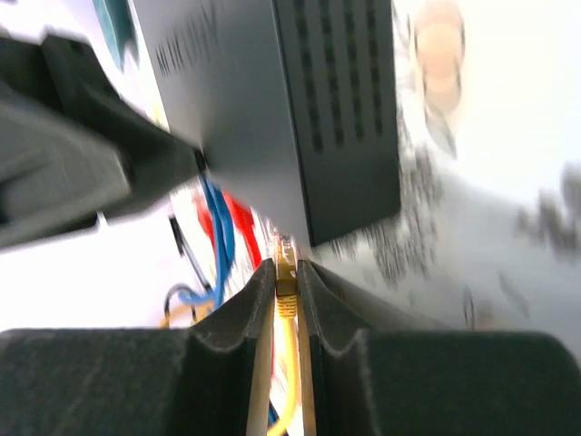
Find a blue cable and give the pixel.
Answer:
(218, 232)

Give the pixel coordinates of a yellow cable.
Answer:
(290, 371)

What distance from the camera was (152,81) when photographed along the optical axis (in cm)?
37.7

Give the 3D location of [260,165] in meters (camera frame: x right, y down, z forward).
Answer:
(-0.007, -0.014, 0.087)

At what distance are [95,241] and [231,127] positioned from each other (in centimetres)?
64.1

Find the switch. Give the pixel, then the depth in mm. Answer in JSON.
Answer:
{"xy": [254, 109], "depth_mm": 79}

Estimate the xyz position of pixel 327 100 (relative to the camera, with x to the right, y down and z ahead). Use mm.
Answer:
(7, -23, 66)

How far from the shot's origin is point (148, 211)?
16.7 cm

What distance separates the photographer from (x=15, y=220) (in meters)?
0.134

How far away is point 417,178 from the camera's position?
0.077 metres

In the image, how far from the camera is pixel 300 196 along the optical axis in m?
0.072

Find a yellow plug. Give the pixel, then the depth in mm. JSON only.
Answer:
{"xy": [286, 289], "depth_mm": 135}

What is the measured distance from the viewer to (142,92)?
0.473 meters

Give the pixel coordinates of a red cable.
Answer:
(241, 222)

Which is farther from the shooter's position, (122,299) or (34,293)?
(122,299)

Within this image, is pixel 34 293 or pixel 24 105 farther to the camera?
pixel 34 293

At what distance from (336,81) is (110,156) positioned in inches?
3.13

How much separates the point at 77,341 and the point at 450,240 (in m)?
0.067

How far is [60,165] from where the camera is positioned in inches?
4.70

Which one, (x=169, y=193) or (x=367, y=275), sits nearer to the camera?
(x=367, y=275)

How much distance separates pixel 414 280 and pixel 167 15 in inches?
4.63

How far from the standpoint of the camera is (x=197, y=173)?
0.140 m
